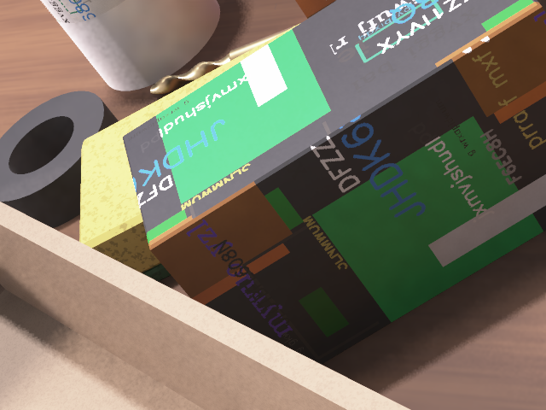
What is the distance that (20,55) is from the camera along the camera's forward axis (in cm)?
72.1

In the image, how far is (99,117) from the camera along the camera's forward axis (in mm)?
601

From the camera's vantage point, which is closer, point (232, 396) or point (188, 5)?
point (232, 396)

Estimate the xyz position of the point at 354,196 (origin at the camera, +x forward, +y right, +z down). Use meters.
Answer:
(0.430, 0.023, -0.003)

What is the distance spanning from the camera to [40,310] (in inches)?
21.98

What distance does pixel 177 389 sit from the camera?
0.479m

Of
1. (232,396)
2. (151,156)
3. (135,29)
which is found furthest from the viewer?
(135,29)

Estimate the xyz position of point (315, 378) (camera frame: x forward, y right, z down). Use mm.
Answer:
(347, 10, 40)

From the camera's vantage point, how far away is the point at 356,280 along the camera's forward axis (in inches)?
17.61

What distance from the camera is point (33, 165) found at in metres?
0.628

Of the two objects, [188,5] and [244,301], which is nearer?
[244,301]

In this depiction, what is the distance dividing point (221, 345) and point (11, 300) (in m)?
0.215

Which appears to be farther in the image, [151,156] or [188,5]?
[188,5]

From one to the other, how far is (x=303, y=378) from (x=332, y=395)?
0.44 inches

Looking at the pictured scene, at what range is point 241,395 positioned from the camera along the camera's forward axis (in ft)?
1.348

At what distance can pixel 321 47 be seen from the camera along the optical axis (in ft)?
1.479

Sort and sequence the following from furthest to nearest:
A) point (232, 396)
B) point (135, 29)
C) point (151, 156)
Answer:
point (135, 29) → point (151, 156) → point (232, 396)

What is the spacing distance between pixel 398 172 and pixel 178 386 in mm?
103

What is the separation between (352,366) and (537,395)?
6.6 centimetres

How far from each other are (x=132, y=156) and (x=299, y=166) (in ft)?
0.218

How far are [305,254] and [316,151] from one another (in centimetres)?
3.5

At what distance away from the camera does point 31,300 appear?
55.3 cm

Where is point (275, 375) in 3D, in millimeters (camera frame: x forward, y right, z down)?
(359, 1, 40)
